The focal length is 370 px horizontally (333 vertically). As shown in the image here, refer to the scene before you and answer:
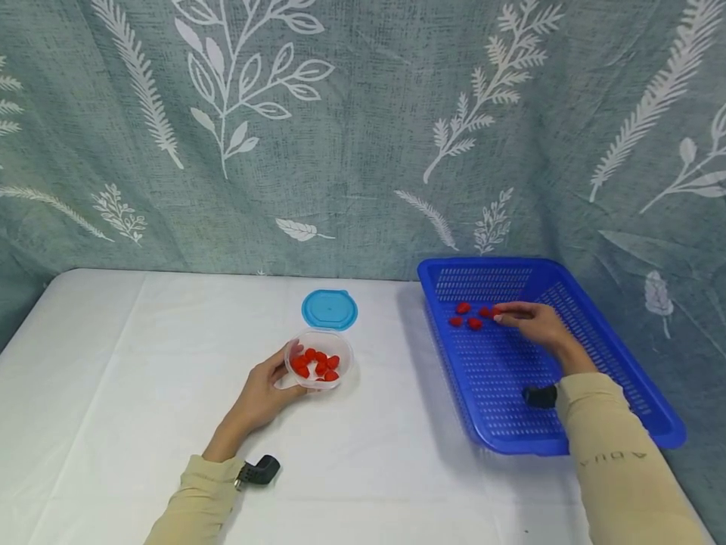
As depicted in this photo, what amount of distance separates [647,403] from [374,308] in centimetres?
40.2

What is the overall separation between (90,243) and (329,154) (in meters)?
0.48

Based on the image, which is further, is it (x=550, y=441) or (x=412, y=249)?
(x=412, y=249)

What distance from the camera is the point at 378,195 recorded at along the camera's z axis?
59.4cm

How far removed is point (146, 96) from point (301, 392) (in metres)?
0.47

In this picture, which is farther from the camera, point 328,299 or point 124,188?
point 328,299

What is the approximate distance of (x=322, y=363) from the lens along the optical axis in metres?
0.59

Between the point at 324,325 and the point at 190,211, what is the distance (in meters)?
0.31

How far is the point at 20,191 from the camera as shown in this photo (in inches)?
20.20

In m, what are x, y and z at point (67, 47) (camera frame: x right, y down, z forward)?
(-0.322, -0.274, 0.370)

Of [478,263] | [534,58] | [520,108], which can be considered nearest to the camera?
[534,58]

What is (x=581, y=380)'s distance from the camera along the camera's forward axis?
49.5cm

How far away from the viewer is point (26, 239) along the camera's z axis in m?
0.56

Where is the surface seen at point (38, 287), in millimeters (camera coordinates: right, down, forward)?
(-603, 31, 626)

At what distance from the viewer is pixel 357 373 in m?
0.60

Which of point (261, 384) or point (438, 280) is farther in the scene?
point (438, 280)

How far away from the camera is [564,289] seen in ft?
2.27

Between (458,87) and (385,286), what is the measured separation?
40.2 cm

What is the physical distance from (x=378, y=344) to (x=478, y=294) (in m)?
0.22

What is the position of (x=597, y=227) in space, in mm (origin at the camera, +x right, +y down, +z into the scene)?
(352, -76, 620)

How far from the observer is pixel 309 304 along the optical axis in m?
0.69

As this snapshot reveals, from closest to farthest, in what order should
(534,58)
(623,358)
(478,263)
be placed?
(534,58)
(623,358)
(478,263)

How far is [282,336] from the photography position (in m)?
0.66
